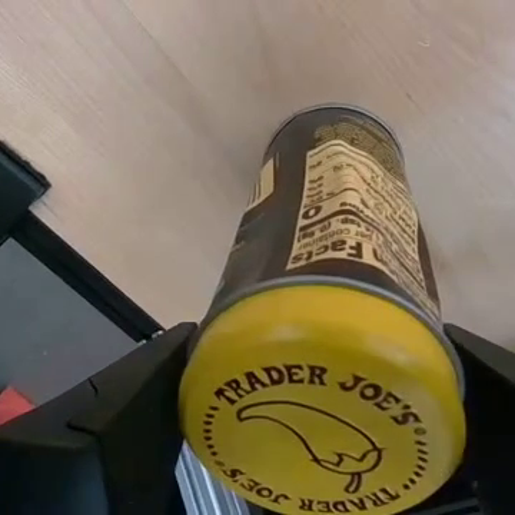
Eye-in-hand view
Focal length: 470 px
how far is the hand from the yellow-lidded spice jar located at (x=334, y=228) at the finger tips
approx. 1.3 inches
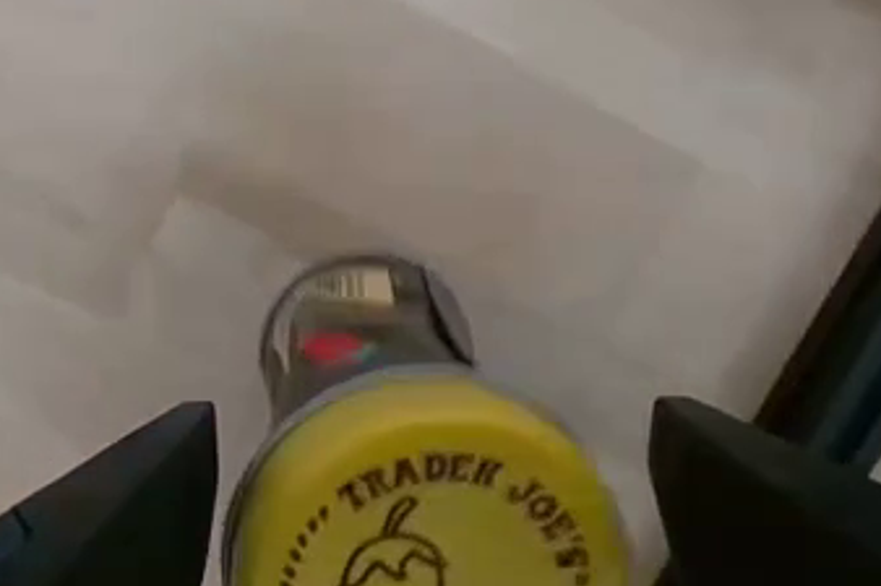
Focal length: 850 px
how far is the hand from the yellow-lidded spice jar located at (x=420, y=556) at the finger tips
approx. 0.6 inches
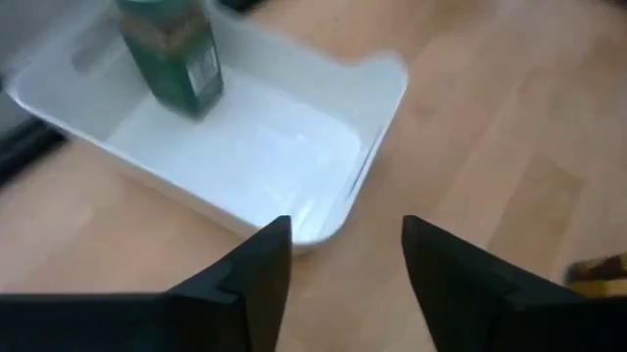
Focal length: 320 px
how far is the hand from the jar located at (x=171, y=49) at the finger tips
approx. 6.5 inches
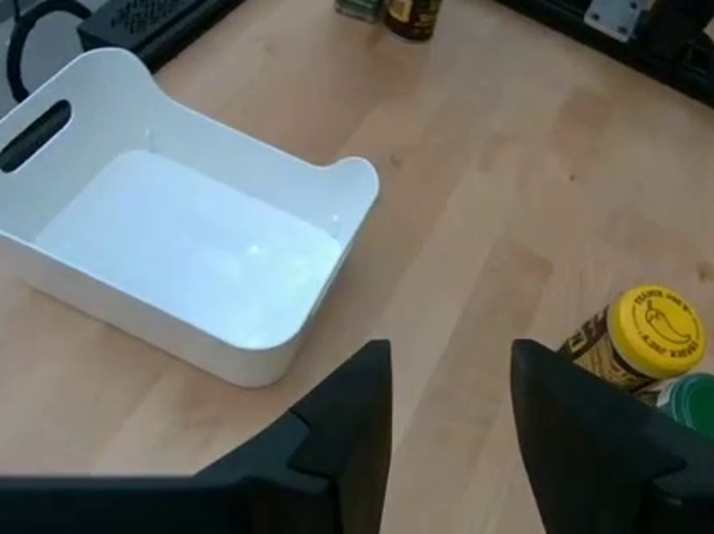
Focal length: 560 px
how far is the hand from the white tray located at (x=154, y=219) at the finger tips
approx. 12.3 inches
